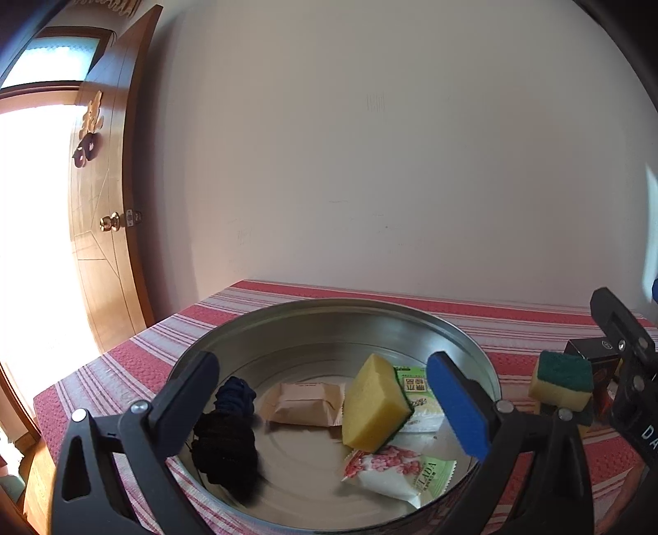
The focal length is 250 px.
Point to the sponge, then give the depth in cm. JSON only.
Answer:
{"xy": [376, 405], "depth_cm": 13.9}

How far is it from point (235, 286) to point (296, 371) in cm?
36.6

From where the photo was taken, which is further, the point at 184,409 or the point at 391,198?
the point at 391,198

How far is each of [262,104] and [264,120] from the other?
42 millimetres

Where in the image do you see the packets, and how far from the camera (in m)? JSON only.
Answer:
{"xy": [304, 403], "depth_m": 0.190}

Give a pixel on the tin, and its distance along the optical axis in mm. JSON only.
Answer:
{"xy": [452, 329], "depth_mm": 219}

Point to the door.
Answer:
(103, 247)

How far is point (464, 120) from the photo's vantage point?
33.0 centimetres

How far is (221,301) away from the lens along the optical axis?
493 millimetres

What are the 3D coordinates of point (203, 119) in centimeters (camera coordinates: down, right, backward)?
(-43.6, -31.8, -51.8)

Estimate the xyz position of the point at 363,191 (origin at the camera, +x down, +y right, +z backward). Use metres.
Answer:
(-0.172, 0.081, -0.454)

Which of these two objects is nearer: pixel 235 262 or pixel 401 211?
pixel 401 211

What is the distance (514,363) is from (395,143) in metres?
0.41

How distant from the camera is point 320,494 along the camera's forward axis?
0.13 meters

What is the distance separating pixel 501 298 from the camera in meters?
0.41

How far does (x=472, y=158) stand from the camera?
1.157 ft

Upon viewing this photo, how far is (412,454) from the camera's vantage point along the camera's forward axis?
143 millimetres

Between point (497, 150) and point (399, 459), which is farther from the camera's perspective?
point (497, 150)

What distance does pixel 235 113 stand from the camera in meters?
0.48

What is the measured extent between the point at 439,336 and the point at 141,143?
3.344ft

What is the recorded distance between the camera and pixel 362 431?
0.14 meters
